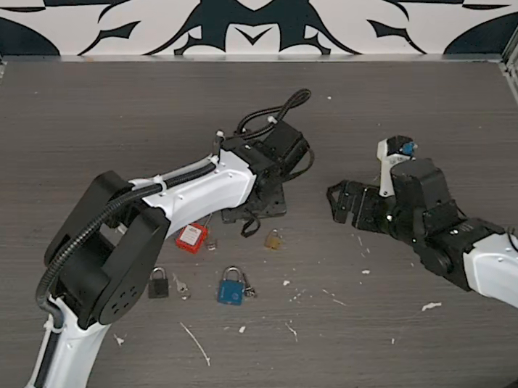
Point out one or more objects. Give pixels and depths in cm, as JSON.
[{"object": "blue padlock", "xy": [231, 289], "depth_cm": 90.5}]
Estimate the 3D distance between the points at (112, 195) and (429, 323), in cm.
58.7
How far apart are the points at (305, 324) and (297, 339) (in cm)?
2.9
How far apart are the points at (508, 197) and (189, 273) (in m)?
0.60
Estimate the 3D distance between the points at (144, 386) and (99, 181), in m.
0.43
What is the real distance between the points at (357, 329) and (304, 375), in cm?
11.1
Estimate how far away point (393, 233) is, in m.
0.77
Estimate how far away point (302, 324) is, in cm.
87.4
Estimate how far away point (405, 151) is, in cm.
80.8
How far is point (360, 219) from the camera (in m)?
0.81
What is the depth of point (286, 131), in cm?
79.4
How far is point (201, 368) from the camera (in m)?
0.83
